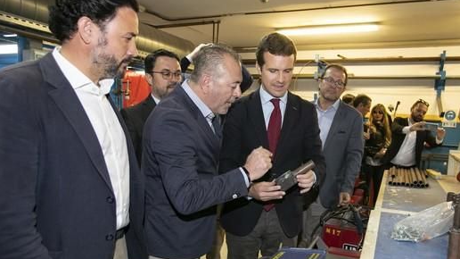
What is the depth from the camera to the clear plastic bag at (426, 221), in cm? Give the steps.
Opposite edges: (390, 237), (453, 214)
True size across the line of sight ≈ 32.2 cm
Apparent size = sqrt((453 - 390)^2 + (237 - 214)^2) = 67 px
Focal length ≈ 310 px
Distance = focal length * true size / apparent size = 310 * 32.2 / 67 = 149.0 cm
